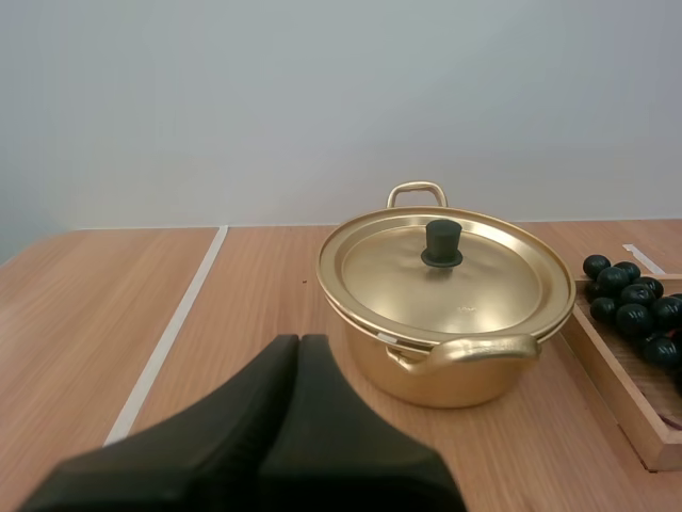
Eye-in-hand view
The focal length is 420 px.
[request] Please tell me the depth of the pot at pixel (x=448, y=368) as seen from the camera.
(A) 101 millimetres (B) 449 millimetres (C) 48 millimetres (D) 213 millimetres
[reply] D
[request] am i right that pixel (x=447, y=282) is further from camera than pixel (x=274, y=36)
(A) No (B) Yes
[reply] A
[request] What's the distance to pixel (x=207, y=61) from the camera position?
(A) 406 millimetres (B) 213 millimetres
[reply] A
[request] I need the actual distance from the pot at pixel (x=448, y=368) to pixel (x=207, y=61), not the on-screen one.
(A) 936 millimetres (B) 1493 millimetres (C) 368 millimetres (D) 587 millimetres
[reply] C
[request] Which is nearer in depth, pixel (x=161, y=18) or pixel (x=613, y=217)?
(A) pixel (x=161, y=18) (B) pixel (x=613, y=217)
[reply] A
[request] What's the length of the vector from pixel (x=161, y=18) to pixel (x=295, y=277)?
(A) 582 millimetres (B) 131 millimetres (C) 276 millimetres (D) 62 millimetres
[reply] C
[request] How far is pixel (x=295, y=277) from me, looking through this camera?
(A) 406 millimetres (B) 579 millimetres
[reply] A
